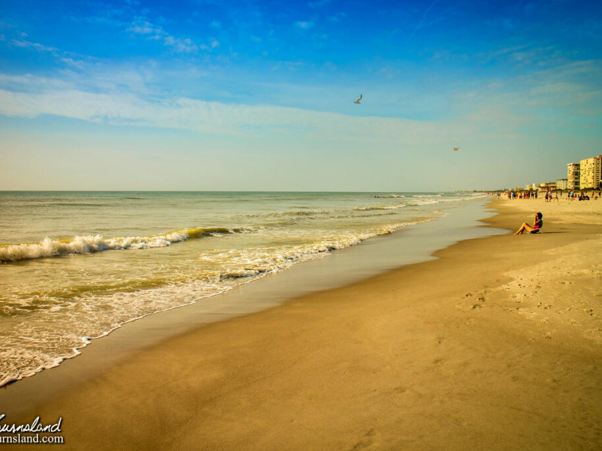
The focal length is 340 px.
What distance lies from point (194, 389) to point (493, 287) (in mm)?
6065

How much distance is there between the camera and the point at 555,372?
11.7 ft

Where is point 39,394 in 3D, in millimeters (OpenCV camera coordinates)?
(-2840, 1842, 3552)

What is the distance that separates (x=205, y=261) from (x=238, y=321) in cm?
621

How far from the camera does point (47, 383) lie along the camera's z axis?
3769mm

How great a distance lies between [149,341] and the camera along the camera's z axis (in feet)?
16.4

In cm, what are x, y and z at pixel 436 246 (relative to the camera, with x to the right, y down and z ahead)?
(566, 90, 1427)

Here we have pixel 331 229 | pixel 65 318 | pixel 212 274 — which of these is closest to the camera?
pixel 65 318

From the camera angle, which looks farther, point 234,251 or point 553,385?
point 234,251

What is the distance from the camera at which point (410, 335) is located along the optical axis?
471cm

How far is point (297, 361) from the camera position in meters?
4.10

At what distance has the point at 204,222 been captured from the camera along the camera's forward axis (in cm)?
2694

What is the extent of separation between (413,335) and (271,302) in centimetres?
310

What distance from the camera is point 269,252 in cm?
1317

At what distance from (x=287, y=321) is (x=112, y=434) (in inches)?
124

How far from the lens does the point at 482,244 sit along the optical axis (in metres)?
14.0

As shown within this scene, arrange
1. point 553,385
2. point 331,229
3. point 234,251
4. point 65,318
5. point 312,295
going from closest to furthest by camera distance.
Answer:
point 553,385 → point 65,318 → point 312,295 → point 234,251 → point 331,229

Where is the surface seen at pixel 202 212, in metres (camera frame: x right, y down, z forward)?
(-11.38, -1.40, 38.29)

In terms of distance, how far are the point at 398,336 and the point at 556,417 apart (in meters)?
1.98

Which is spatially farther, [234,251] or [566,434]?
[234,251]

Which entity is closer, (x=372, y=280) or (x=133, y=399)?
(x=133, y=399)

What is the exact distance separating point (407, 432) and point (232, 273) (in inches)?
291

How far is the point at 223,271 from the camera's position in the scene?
990 centimetres
